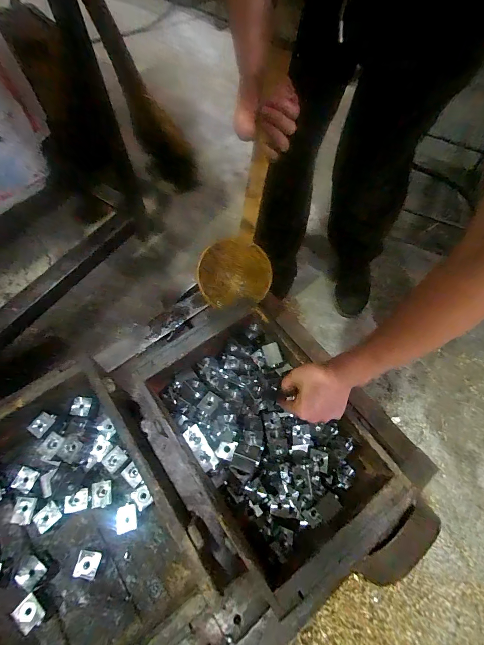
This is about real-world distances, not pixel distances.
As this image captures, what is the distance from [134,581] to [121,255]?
742 mm

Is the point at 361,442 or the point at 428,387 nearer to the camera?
the point at 361,442

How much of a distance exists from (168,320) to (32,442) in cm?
33.3

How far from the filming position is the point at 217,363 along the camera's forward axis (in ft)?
1.745

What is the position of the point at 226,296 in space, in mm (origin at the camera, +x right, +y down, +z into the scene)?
(-34, -57, 665)

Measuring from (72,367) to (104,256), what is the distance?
0.456 meters

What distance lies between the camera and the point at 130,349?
0.656 m

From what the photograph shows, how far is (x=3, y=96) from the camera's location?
45.9 centimetres

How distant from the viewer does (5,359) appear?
0.737 metres

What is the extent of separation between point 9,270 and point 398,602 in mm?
1219

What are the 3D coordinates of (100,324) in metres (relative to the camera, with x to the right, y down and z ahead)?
(-0.380, 0.006, 0.821)

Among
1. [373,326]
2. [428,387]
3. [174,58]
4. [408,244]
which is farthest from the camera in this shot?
[174,58]

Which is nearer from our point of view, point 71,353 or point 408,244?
point 71,353

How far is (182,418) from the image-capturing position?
51.8 cm

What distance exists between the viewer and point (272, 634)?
0.445 meters

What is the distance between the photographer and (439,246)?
0.968 m

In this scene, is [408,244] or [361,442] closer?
[361,442]

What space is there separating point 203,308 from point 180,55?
165.7cm

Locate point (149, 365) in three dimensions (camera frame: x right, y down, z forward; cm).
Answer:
(-14.6, 6.8, 47.8)

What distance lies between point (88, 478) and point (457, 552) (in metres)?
0.723

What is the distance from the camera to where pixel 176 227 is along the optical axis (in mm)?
1006

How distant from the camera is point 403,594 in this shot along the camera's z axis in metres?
0.575

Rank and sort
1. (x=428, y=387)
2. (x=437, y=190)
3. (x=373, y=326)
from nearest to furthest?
(x=428, y=387) < (x=373, y=326) < (x=437, y=190)
